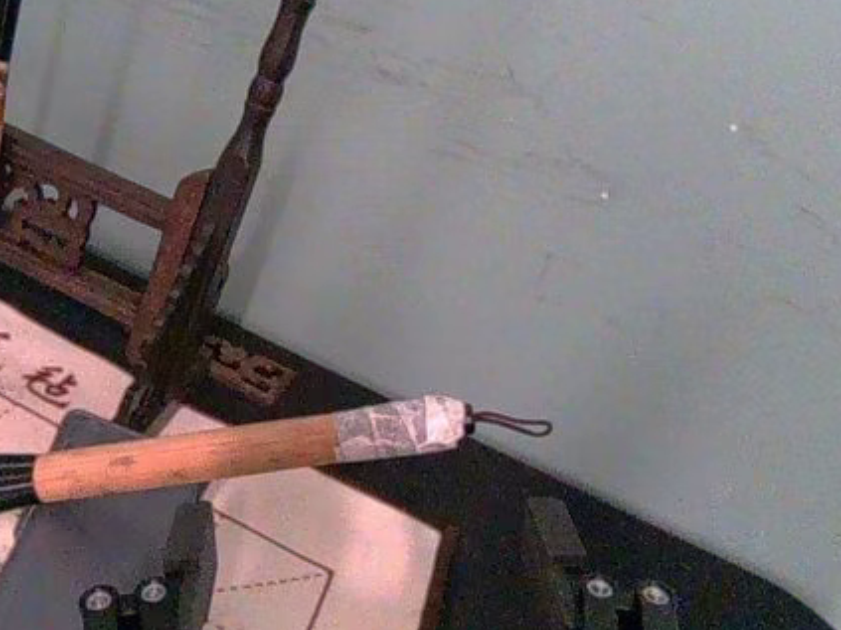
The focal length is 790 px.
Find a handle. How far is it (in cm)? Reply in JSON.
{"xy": [430, 424], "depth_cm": 19.9}
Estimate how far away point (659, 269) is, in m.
0.391
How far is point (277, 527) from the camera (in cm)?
32.9
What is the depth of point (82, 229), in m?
0.324
